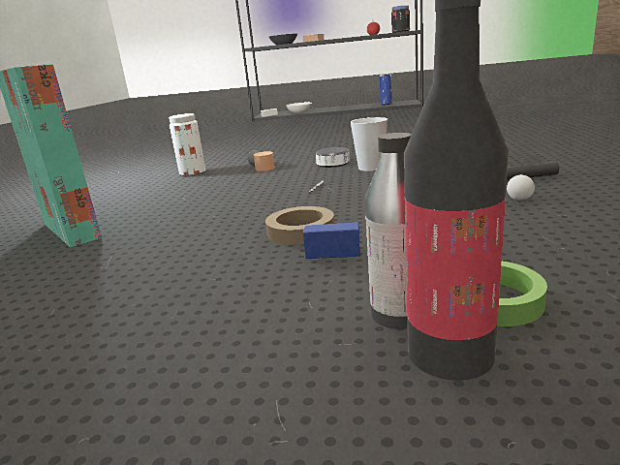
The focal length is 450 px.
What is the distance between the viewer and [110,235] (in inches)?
31.81

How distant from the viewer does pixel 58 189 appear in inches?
29.07

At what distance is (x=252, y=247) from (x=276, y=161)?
60.9cm

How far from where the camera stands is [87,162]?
153.6 cm

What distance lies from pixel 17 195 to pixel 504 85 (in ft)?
8.004

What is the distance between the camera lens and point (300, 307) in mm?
515

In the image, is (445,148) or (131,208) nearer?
(445,148)

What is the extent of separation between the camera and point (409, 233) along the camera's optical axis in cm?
36.5

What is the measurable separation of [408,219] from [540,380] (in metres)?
0.171

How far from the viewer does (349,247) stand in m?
0.624

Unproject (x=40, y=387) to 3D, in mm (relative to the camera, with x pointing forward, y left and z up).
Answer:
(424, 252, -145)

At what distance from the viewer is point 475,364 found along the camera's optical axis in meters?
0.376

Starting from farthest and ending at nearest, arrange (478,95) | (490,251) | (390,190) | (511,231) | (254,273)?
1. (511,231)
2. (254,273)
3. (390,190)
4. (490,251)
5. (478,95)

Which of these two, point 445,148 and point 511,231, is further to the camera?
point 511,231

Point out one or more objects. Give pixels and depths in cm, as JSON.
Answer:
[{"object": "bottle", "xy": [387, 233], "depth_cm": 42.3}, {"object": "block", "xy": [331, 240], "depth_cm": 62.2}, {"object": "jar", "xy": [187, 144], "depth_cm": 115.4}, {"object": "box", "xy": [49, 151], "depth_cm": 71.9}]

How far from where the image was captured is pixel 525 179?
75.5 cm

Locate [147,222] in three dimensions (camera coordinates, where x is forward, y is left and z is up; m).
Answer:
(0.861, 0.307, 0.019)

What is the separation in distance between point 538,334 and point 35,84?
75.2cm
